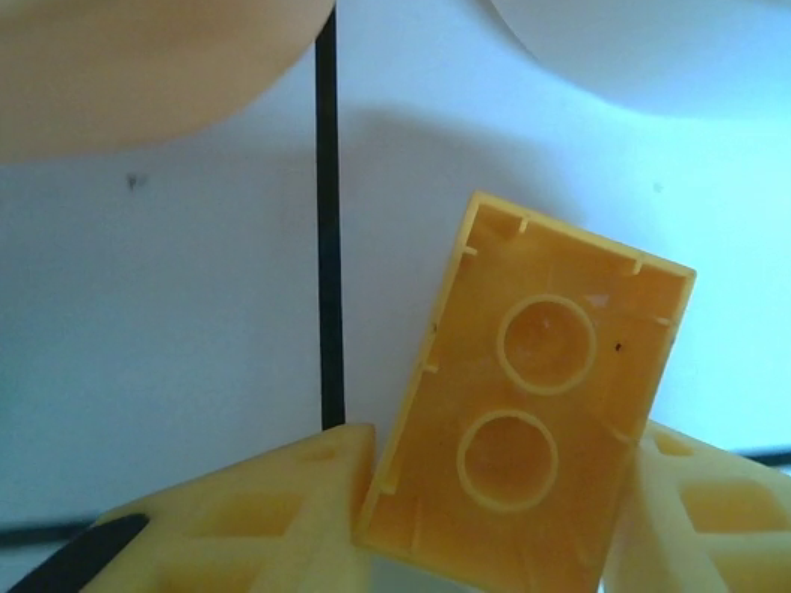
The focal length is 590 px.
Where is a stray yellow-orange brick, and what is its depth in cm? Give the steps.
Pixel: (500, 480)
Edges: (414, 367), (636, 444)
Apparent size = √((636 - 414)² + (444 - 367)²) = 235 px
Actual size ≈ 3.2 cm
Depth = focal length × actual size / apparent size = 590 × 3.2 / 235 = 8.0 cm
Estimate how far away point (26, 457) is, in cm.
9.2
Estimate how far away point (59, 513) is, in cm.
9.2
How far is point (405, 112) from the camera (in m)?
0.109
